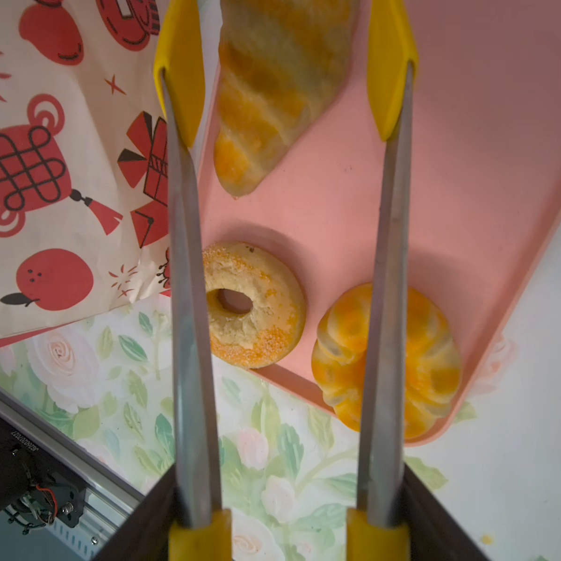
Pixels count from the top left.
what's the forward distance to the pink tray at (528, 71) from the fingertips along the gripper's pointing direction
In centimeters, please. around 13.3 centimeters
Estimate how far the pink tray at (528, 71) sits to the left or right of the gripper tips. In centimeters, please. 12.4 centimeters to the right
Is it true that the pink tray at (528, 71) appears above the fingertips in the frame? yes
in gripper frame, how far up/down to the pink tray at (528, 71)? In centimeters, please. 11.1 centimeters up
